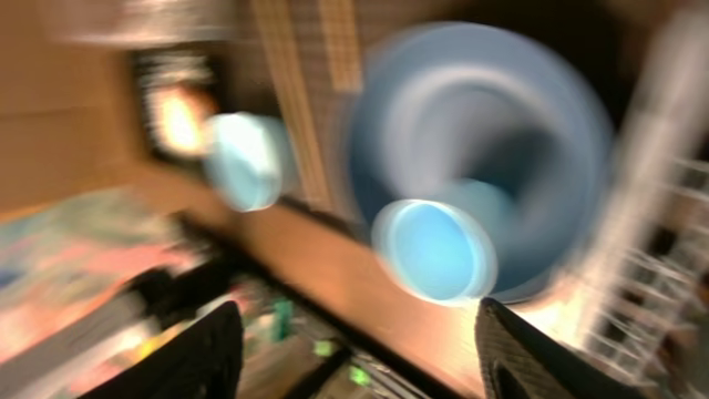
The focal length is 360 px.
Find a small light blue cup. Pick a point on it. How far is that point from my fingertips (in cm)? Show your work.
Where the fingertips would meet: at (350, 329), depth: about 9.5 cm
Small light blue cup: at (439, 234), depth: about 26.1 cm
Forward = object depth - fingertip depth = 26.1 - 9.5 = 16.6 cm
Right of the fingertips: about 6.4 cm
Down from the fingertips: about -0.8 cm
Total distance = sqrt(forward^2 + right^2 + down^2) = sqrt(16.6^2 + 6.4^2 + (-0.8)^2) = 17.8 cm
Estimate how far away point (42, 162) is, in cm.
81.0
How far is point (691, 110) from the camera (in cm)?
20.0
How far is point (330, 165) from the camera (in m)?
0.404
